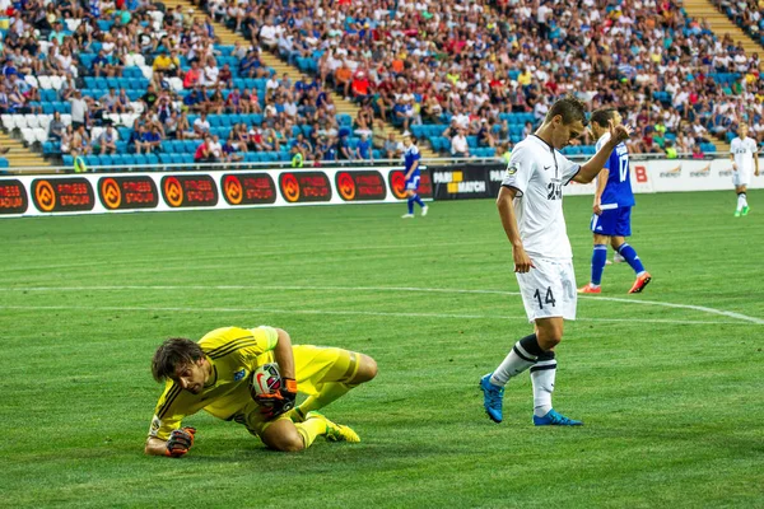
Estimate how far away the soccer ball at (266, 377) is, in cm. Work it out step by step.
Endpoints: (267, 362), (267, 396)
Physical size ~ 19.4 cm
Apparent size = 396 - 362 = 34 px
Focal length ~ 2460 px
Depth = focal length * physical size / apparent size = 2460 * 19.4 / 34 = 1403.6 cm
